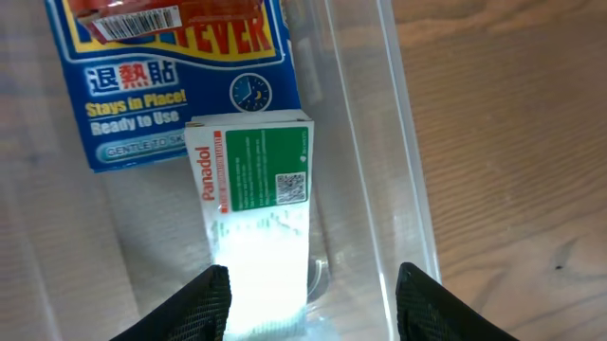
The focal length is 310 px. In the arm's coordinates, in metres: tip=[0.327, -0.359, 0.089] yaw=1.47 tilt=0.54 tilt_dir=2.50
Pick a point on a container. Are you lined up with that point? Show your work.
Container: pixel (104, 249)
Going straight down, the gripper lands at: (274, 246)
Error right in the image ≈ -0.082 m
Error up in the image ≈ -0.010 m
Image right, in the arm's axes = (cos(yaw), sin(yaw)) = (cos(1.47), sin(1.47)) = (0.101, 0.995)
Image up, in the arm's axes = (-sin(yaw), cos(yaw)) = (-0.995, 0.101)
Move = error right × image right + error up × image up = -0.082 × (0.101, 0.995) + (-0.010) × (-0.995, 0.101) = (0.002, -0.083) m
Target = tip + move = (0.327, -0.359) + (0.002, -0.083) = (0.329, -0.442) m
Length of the move = √(0.002² + (-0.083)²) = 0.083 m
Lined up (within 0.02 m)? 0.083 ≥ 0.02, so no
